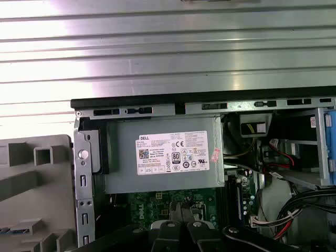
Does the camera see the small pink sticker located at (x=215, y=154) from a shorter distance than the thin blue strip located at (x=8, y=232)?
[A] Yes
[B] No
[A]
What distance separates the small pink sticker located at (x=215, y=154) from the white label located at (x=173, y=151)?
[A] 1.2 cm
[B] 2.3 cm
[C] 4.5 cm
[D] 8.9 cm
[C]
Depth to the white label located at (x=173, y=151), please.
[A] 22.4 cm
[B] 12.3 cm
[A]
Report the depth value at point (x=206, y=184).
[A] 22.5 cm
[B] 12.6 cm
[A]
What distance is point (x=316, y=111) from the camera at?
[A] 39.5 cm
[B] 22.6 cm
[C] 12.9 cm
[B]
